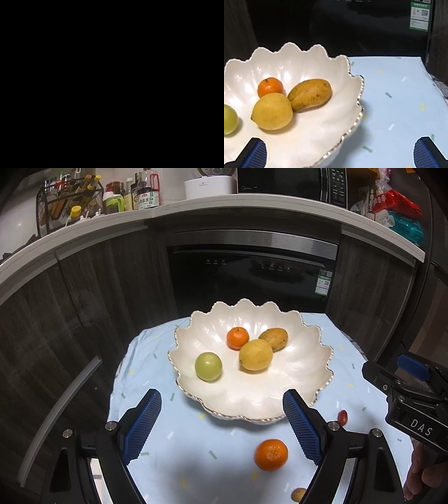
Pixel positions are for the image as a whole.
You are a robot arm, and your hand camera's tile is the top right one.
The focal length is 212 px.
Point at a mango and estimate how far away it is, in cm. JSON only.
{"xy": [310, 99], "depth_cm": 32.5}
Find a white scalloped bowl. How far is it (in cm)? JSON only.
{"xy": [302, 154], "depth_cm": 27.4}
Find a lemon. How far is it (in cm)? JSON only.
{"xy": [271, 111], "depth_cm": 28.1}
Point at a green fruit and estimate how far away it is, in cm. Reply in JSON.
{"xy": [224, 119], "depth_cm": 28.6}
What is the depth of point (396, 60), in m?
0.432
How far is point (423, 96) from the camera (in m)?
0.339
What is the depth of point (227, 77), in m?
0.357
